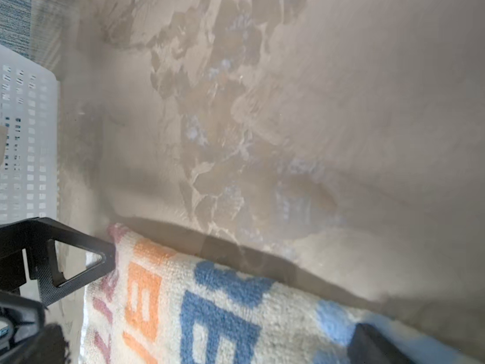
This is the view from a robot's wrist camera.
1. Relative to my fingertips, how far to the side is the lettered towel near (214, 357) in mm? Use a full sentence.
The sideways correction needed to align the end effector with the lettered towel is 4 millimeters to the right.
2. What's the range from the camera to the lettered towel in mm? Tell me briefly.
The lettered towel sits 141 millimeters from the camera.
